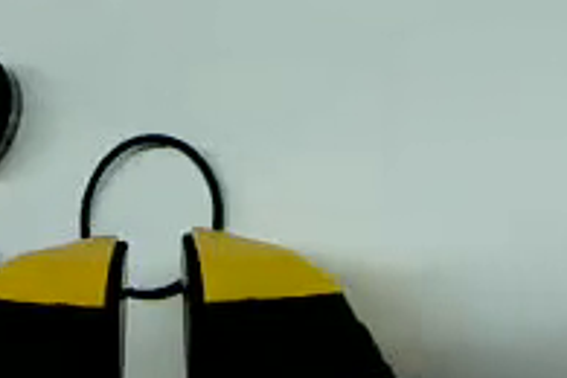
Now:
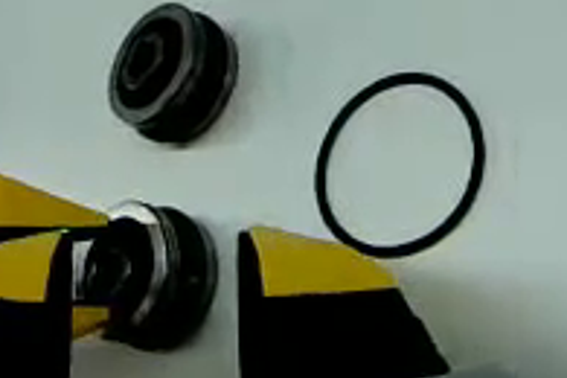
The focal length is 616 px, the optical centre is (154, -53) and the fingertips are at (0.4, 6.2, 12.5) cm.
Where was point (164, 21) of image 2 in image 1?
out of view
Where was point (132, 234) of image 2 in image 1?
out of view
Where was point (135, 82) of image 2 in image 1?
out of view
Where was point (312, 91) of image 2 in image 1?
[79, 139]
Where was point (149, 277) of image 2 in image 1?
out of view
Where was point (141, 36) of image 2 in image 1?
out of view
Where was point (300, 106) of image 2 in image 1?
[69, 152]
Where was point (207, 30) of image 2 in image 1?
out of view
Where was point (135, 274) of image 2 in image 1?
out of view
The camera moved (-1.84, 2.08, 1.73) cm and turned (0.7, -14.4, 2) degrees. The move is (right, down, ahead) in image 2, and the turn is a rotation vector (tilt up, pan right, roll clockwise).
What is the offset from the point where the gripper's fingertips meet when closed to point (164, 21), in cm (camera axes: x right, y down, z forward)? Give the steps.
Match in image 1: out of view, so can't triangulate
Depth by eye: about 19.7 cm
Right of the camera = (x - centre x) * depth / focal length = (164 - 154) * 19.7 / 616 = 0.3 cm
Down from the camera = (y - centre y) * depth / focal length = (21 - (-53)) * 19.7 / 616 = 2.4 cm
Offset = (right, down, depth) - fingertips = (0.3, 2.4, 19.7) - (0.4, 6.2, 12.5) = (-0.1, -3.8, 7.2) cm
Between the fingers? no
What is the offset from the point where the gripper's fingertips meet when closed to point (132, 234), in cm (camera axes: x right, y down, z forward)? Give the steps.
Match in image 1: out of view, so can't triangulate
Depth by eye: about 15.5 cm
Right of the camera: about -0.6 cm
Down from the camera: about 7.8 cm
Offset = (right, down, depth) - fingertips = (-0.6, 7.8, 15.5) - (0.4, 6.2, 12.5) = (-1.0, 1.6, 3.0) cm
Between the fingers? no
